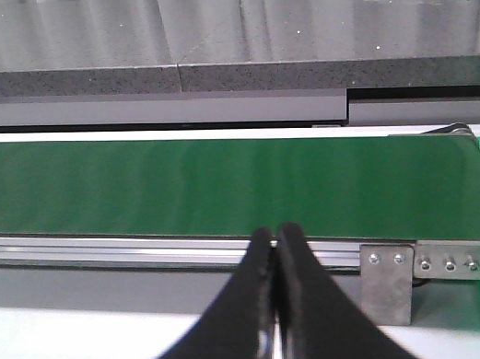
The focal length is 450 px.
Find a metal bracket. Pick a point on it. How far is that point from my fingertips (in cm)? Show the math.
Where the fingertips would meet: pixel (280, 260), depth ≈ 11.7 cm
Metal bracket: pixel (386, 264), depth ≈ 28.8 cm
Forward = object depth - fingertip depth = 28.8 - 11.7 = 17.1 cm
Right of the fingertips ≈ 6.8 cm
Down from the fingertips ≈ 4.9 cm
Distance = √(forward² + right² + down²) = √(17.1² + 6.8² + 4.9²) = 19.0 cm
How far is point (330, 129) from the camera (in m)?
0.604
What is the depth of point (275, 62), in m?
0.570
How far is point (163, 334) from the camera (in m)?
0.322
